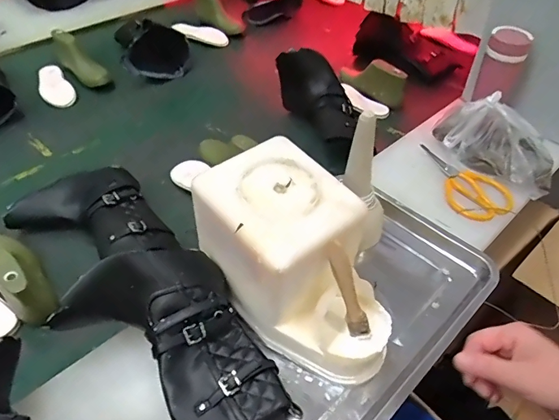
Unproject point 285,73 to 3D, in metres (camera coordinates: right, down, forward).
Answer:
(0.013, -0.263, 0.863)

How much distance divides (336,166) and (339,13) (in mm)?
469

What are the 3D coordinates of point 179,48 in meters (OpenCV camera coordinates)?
(-0.225, -0.364, 1.034)

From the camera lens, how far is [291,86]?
2.845 ft

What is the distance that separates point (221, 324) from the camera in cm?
46.2

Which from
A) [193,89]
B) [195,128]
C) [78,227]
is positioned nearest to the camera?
[78,227]

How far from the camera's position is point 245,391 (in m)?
0.425

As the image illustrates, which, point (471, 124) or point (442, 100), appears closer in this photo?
point (471, 124)

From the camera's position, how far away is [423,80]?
1059 mm

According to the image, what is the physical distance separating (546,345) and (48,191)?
68.5 centimetres

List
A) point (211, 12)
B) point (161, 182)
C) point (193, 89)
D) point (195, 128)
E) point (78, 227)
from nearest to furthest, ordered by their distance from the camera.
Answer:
point (78, 227)
point (161, 182)
point (195, 128)
point (193, 89)
point (211, 12)

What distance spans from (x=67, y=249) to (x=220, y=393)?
0.383m

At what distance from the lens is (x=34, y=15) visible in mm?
1105

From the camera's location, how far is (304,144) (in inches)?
31.44

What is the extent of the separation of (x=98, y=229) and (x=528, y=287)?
2.368 feet

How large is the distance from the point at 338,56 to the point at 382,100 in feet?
0.797

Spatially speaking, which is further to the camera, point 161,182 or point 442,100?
point 442,100

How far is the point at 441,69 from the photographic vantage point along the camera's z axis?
3.368 ft

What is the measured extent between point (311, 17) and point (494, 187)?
706 millimetres

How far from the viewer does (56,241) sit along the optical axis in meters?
0.683

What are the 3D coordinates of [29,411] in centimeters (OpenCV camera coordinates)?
(-25.7, 20.9, 45.7)

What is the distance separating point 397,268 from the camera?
0.585 metres

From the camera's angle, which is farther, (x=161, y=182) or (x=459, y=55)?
(x=459, y=55)
